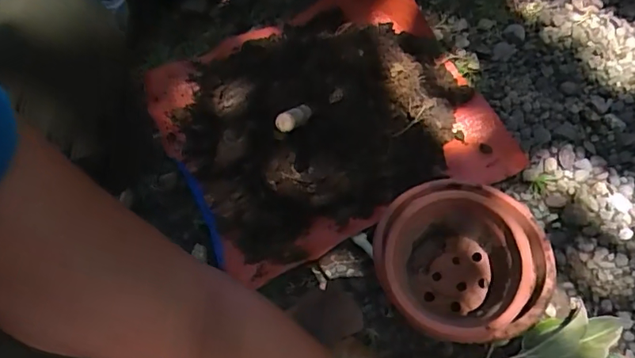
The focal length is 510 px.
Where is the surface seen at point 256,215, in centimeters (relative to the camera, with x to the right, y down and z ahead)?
(-9.1, 5.4, 76.6)

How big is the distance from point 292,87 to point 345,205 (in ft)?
0.69

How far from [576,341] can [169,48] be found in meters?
0.83

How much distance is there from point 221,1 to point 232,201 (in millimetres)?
490

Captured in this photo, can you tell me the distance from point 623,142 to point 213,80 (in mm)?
699

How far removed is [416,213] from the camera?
0.58m

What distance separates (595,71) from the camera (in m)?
0.90

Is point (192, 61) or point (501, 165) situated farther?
point (192, 61)

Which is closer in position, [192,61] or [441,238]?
[441,238]

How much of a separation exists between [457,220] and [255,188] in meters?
0.31

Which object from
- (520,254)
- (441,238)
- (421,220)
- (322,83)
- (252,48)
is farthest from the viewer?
(252,48)

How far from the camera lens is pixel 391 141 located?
2.510 ft

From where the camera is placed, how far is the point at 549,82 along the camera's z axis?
90.4cm

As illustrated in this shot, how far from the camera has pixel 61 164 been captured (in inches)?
9.88

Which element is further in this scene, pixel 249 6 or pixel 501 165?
pixel 249 6

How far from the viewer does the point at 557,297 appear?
27.34 inches

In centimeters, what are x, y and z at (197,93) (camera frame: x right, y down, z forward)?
(-21.9, -15.7, 92.8)

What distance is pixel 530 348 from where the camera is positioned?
640 mm

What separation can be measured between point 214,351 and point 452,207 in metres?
0.37

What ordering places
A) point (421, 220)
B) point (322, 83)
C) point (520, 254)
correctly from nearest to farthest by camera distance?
point (520, 254), point (421, 220), point (322, 83)

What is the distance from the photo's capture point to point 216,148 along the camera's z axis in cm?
80.8

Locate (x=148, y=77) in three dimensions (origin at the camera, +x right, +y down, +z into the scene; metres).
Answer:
(-0.310, -0.187, 0.931)

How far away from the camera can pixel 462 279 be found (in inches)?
25.25
